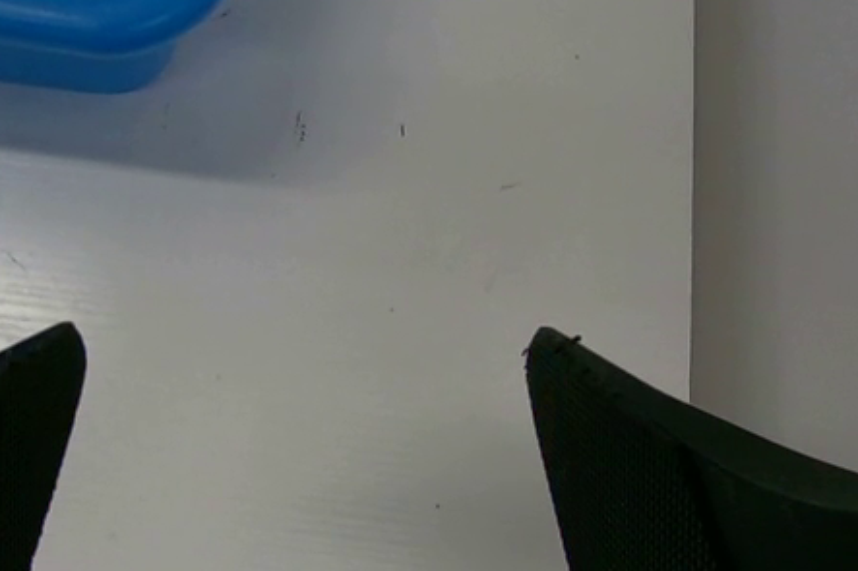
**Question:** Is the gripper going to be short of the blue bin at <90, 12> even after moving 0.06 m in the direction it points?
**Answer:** Yes

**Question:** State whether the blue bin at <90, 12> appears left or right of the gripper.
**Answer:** Left

